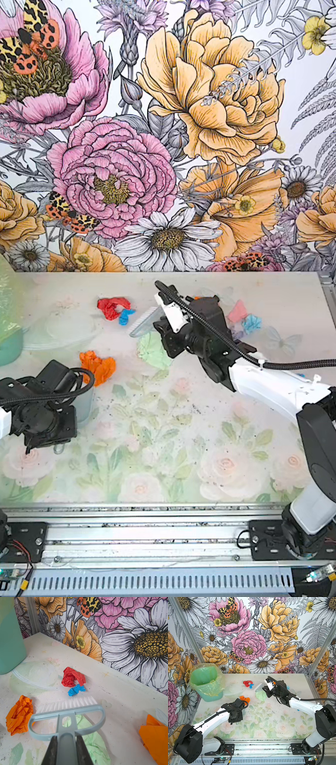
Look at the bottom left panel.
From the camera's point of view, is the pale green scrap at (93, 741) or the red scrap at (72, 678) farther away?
red scrap

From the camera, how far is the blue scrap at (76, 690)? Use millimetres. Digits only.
360

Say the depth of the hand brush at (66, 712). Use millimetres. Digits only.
120

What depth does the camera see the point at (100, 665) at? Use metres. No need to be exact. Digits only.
0.47

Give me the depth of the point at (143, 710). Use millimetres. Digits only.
347

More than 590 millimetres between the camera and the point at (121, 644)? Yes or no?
No.

